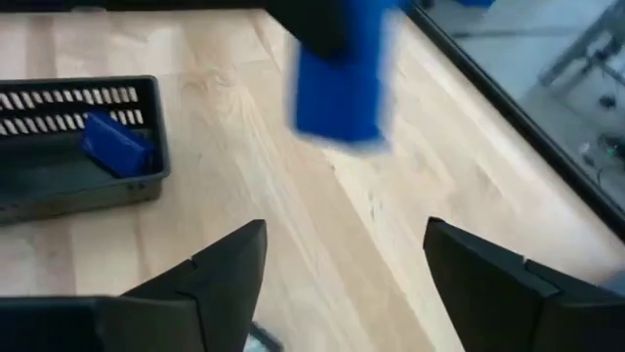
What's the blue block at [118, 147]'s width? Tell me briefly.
I'd put it at 3.5 cm.
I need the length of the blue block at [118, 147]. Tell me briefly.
Roughly 5.9 cm at its longest.
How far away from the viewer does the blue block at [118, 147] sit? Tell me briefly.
The blue block at [118, 147] sits about 25.3 cm away.
